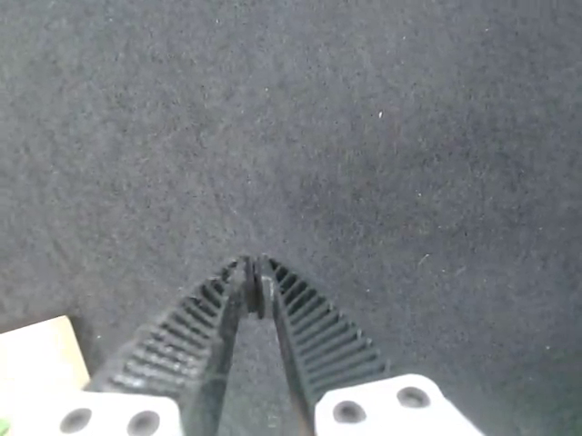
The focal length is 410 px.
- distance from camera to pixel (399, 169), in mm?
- 143 mm
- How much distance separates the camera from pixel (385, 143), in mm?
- 143 mm
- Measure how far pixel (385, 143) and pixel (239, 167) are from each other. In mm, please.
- 52 mm
